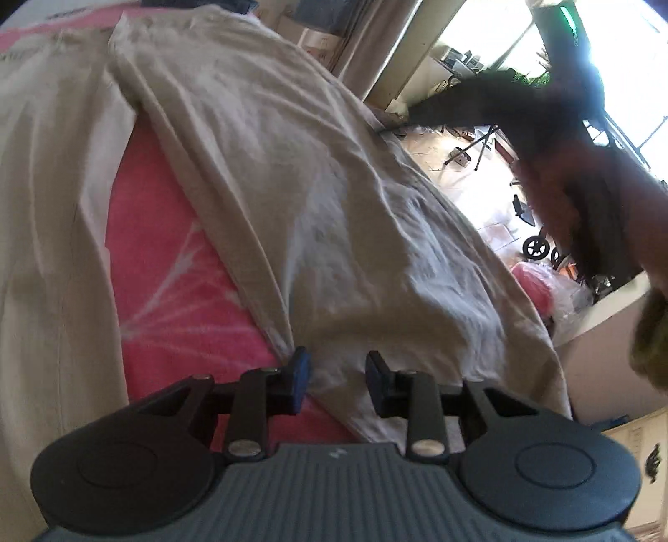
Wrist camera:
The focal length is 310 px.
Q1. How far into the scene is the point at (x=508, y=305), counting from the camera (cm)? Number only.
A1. 23.2

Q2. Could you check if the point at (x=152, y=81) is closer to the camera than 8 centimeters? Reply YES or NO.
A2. NO

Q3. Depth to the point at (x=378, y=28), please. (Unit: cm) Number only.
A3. 107.4

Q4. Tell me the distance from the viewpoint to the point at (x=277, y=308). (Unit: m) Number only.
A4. 0.150

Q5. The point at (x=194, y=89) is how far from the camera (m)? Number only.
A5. 0.196

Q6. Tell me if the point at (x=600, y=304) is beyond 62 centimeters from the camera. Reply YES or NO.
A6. YES

